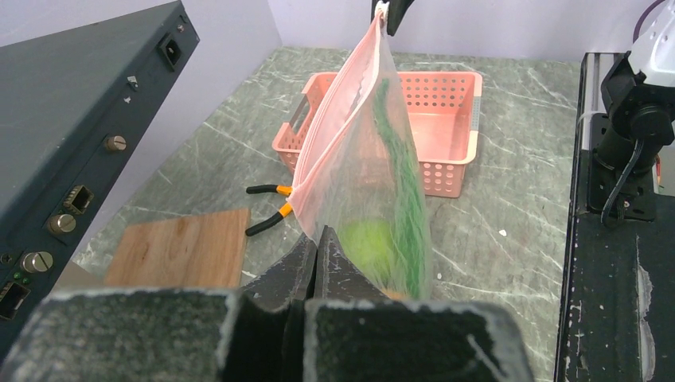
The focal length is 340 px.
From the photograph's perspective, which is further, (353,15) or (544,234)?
(353,15)

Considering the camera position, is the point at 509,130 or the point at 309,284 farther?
the point at 509,130

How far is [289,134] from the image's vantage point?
1.844ft

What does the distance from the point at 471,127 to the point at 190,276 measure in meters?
0.448

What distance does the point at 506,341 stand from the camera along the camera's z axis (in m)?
0.031

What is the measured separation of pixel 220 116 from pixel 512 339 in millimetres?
804

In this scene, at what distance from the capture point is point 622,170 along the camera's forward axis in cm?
44.6

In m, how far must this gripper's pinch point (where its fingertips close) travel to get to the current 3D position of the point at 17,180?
0.168

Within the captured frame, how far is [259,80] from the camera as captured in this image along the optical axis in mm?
834

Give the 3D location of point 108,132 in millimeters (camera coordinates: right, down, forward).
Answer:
(-156, -41, 232)

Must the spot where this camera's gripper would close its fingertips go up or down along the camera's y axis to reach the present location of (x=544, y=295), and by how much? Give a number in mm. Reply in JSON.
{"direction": "down", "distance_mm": 101}

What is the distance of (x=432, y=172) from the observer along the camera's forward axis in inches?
18.39

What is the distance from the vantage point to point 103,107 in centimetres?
23.1

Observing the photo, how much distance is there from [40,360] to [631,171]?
0.597 meters

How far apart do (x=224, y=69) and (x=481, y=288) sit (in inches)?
27.69

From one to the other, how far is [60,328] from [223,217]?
54.5 cm

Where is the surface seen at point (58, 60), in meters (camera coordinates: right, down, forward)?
(-0.250, -0.120, 0.305)

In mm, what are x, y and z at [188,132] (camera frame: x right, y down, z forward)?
(-321, -131, 741)

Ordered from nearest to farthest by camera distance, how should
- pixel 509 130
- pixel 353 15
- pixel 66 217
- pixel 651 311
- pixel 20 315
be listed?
pixel 20 315 → pixel 66 217 → pixel 651 311 → pixel 509 130 → pixel 353 15

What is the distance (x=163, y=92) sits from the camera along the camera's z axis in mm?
302

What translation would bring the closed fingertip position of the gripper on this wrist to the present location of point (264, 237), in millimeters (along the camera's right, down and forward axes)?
(-104, 50, 377)

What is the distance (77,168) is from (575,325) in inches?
18.62

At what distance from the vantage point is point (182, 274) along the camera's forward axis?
1.634 feet

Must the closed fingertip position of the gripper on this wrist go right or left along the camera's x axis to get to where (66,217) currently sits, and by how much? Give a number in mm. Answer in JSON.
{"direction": "left", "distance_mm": 142}

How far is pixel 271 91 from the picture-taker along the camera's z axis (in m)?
0.792

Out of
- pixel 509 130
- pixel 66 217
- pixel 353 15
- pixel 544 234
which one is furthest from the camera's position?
pixel 353 15

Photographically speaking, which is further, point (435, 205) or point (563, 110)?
point (563, 110)
